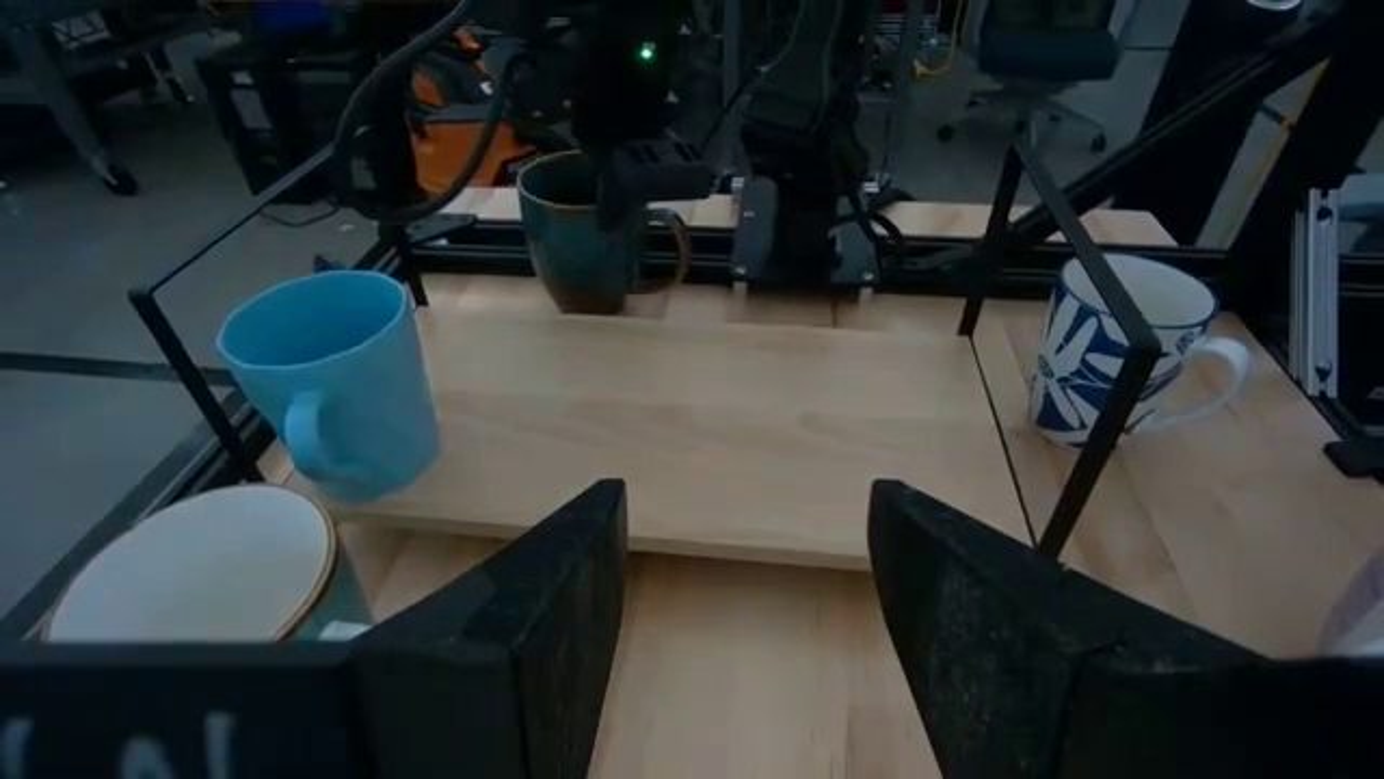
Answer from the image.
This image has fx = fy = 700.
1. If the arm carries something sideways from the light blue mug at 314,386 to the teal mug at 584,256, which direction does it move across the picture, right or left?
right
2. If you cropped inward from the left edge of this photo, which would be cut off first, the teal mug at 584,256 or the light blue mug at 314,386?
the light blue mug
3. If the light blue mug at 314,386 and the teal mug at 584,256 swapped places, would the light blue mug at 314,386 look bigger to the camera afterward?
no
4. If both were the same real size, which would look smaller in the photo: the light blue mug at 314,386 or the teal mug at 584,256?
the teal mug
